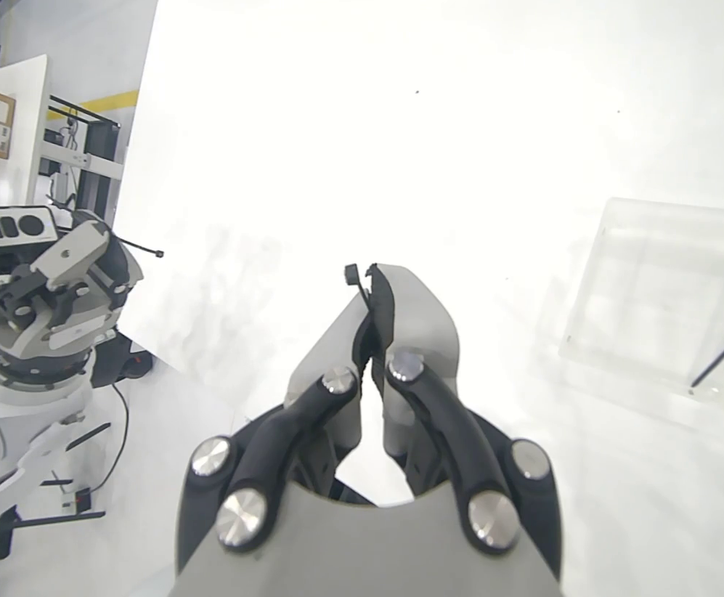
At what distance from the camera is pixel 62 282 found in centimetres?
23.1

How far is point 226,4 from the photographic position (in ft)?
1.47

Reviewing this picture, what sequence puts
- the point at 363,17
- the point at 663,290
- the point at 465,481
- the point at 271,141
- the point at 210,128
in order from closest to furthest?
the point at 465,481 → the point at 663,290 → the point at 363,17 → the point at 271,141 → the point at 210,128

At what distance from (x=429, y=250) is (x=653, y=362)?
0.542 feet

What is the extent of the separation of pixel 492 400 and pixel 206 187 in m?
0.43

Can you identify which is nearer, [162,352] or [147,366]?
[162,352]

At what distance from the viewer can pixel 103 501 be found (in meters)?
2.08

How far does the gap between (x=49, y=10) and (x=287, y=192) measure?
4.10 m

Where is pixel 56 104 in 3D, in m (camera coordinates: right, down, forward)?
(-1.966, -1.257, 2.182)

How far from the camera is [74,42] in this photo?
243.6cm

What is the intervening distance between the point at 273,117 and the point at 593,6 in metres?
0.31

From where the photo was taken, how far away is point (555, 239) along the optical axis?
221 millimetres

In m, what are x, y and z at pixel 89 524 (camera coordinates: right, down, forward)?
(-1.694, 1.409, 2.138)

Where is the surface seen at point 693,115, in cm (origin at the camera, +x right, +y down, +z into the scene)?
(19.9, -11.0, 18.2)

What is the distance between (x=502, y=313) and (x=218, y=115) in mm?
442

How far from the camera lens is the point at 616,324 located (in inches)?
7.89

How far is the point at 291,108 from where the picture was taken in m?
0.37

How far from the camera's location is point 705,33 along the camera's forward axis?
0.18 meters

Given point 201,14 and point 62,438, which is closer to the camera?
point 62,438

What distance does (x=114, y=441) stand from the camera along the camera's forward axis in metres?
2.03

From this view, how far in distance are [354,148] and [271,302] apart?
185 millimetres

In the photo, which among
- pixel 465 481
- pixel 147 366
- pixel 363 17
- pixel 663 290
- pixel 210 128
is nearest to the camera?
pixel 465 481
